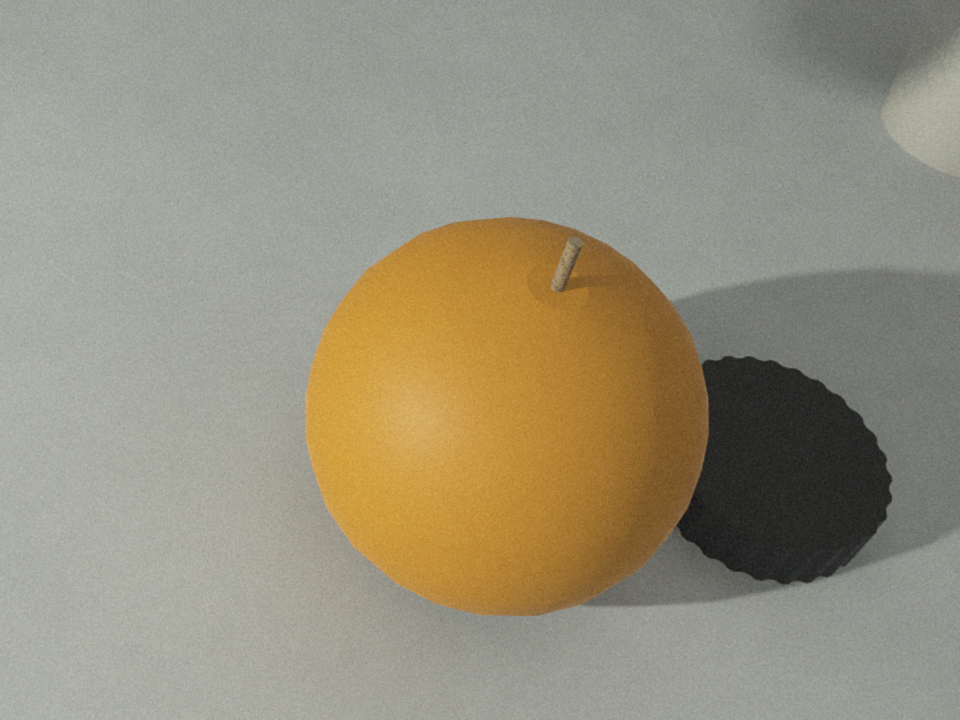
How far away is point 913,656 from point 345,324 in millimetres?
141

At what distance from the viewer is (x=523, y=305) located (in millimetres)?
180

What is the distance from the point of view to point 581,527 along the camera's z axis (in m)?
0.177

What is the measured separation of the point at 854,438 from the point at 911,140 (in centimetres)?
15.2

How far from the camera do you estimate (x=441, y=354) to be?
0.176 metres

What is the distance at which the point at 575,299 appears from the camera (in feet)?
0.600

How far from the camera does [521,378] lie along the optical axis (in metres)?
0.174

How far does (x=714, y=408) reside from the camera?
252mm

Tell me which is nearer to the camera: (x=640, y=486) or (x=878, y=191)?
(x=640, y=486)

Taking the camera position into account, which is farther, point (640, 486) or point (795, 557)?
point (795, 557)

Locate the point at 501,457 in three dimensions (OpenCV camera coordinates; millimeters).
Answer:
(3, 15, 172)

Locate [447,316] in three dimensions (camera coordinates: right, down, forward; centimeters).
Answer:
(-0.5, -0.7, 17.9)

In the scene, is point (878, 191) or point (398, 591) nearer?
point (398, 591)

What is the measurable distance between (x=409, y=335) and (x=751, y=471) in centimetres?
9.8

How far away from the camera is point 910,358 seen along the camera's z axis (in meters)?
0.300

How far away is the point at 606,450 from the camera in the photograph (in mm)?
176

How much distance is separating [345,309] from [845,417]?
0.421ft
